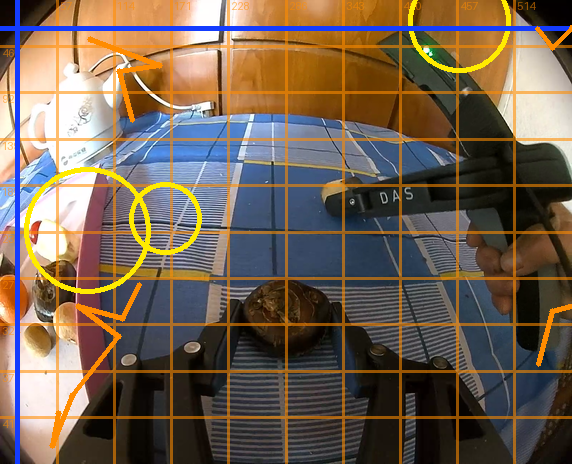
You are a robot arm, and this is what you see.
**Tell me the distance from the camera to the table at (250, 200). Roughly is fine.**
19 centimeters

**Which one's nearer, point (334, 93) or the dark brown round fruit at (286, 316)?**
The dark brown round fruit at (286, 316)

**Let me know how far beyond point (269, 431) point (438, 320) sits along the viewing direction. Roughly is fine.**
5 centimeters

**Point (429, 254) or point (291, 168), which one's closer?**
Point (429, 254)

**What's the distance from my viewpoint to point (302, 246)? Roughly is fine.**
16 centimeters

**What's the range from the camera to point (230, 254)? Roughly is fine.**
15 centimeters

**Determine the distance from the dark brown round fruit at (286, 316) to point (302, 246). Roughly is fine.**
7 centimeters

